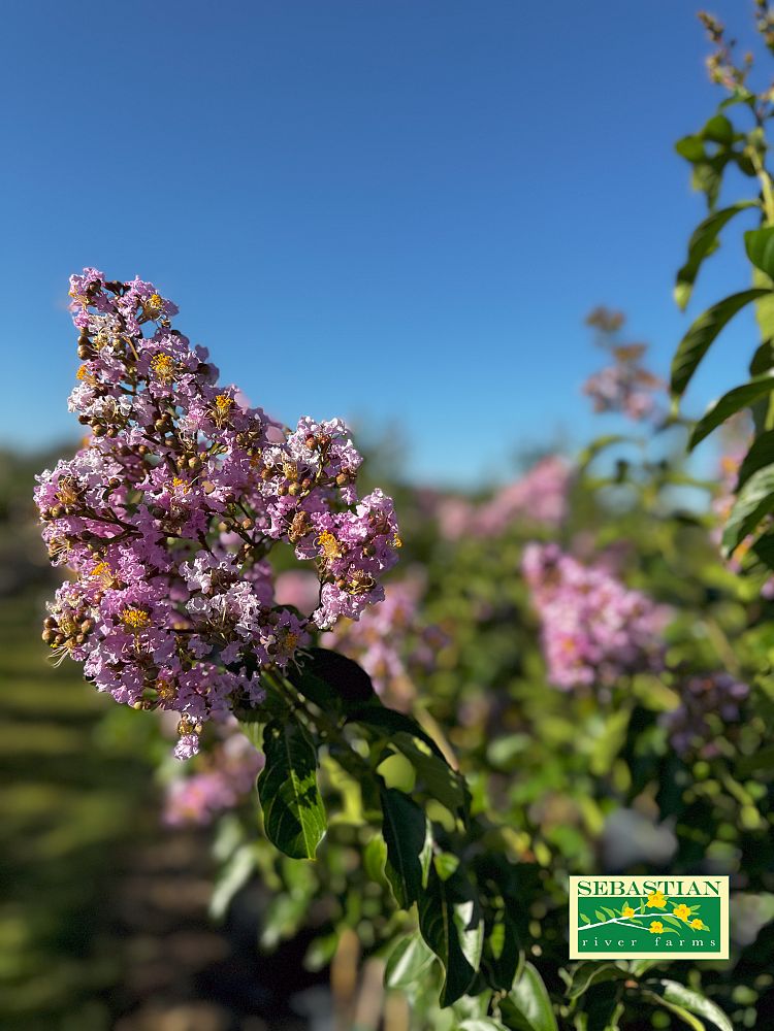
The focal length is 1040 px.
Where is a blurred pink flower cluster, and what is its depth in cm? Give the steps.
Location: (590, 621)
Edges: (524, 554), (642, 670)
Size in pixels = √((642 − 524)² + (670 − 554)²) = 165 px
True size ≈ 16.0 cm
Distance = focal length × true size ÷ size in pixels = 1040 × 16.0 ÷ 165 = 100.8 cm
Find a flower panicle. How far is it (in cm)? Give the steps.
Location: (192, 520)
Edges: (101, 272), (250, 705)
Size in pixels = √((250 − 101)² + (705 − 272)²) = 458 px
True size ≈ 20.9 cm
Distance = focal length × true size ÷ size in pixels = 1040 × 20.9 ÷ 458 = 47.5 cm
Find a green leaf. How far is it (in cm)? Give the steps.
Location: (291, 791)
Edges: (284, 722), (298, 858)
Size in pixels = √((298 − 284)² + (858 − 722)²) = 137 px
True size ≈ 6.2 cm
Distance = focal length × true size ÷ size in pixels = 1040 × 6.2 ÷ 137 = 47.1 cm
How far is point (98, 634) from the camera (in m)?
0.46
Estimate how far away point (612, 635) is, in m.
0.96
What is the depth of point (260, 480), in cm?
48.4
